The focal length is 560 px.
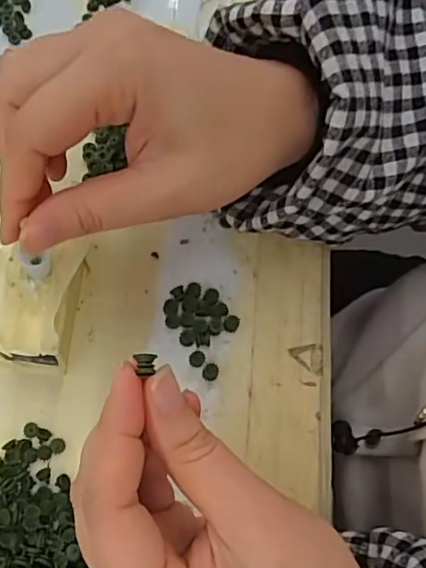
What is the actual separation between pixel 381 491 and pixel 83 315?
0.196 m

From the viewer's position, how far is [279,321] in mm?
288

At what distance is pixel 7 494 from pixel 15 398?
0.150ft

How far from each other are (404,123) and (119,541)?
0.673 ft

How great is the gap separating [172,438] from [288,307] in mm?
138

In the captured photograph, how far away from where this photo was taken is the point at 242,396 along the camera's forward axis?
270mm

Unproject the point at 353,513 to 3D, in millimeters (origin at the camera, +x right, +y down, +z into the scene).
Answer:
(80, 137, 330)

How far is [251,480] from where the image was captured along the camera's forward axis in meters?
0.171

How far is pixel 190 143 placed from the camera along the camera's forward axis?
0.209m

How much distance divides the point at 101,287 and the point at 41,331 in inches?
2.07

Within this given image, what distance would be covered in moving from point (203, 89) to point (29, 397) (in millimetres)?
153

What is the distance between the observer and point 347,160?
0.788ft

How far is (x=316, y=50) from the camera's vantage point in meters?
0.220

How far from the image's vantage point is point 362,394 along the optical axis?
0.348 meters

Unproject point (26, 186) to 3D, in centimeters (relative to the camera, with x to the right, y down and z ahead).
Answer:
(-6.9, -3.5, 20.2)

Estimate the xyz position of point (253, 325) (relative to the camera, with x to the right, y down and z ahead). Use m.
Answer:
(0.018, 0.023, 0.284)

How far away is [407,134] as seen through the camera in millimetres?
259

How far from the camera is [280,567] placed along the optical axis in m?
0.158
